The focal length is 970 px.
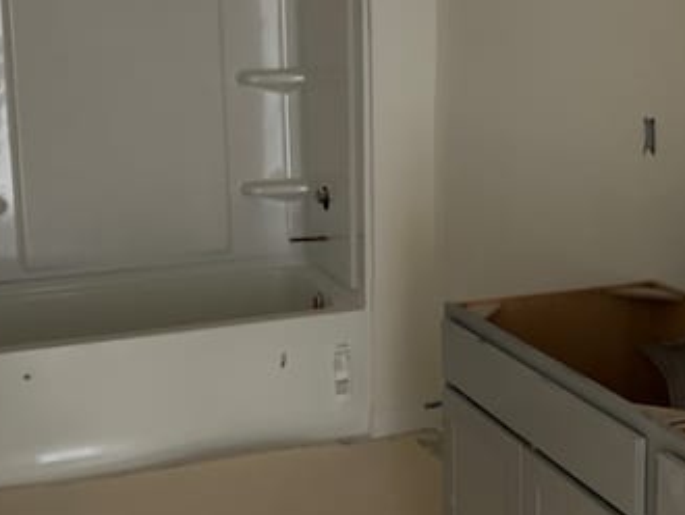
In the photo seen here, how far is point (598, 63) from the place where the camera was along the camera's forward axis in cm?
249

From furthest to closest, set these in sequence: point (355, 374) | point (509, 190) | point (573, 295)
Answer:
1. point (355, 374)
2. point (509, 190)
3. point (573, 295)

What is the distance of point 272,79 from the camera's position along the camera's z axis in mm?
4014

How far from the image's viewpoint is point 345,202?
3599 mm

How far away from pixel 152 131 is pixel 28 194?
0.55 m

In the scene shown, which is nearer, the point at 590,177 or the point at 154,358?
the point at 590,177

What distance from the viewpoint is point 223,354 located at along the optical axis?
337cm

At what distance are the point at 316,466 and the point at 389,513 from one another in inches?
15.2

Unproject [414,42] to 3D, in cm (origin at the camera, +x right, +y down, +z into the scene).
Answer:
(25, -74, 327)

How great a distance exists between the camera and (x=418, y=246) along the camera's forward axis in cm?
346

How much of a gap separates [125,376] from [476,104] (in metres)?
1.46

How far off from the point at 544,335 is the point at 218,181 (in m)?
2.22

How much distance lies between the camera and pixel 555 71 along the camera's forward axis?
105 inches

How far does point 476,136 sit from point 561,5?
0.61 meters

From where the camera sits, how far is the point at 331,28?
11.7ft

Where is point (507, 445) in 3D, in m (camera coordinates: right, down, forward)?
(0.32, 0.36, 1.95)

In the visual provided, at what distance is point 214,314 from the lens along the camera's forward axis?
13.4 ft

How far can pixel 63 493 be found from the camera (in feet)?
10.4

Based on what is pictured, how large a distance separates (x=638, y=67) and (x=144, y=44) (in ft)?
7.33

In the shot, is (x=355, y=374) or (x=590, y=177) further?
(x=355, y=374)

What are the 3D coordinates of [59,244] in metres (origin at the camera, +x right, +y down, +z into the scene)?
(-1.15, -0.06, 3.95)

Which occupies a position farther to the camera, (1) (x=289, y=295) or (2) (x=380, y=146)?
(1) (x=289, y=295)

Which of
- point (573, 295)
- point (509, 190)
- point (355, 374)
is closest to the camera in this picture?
point (573, 295)
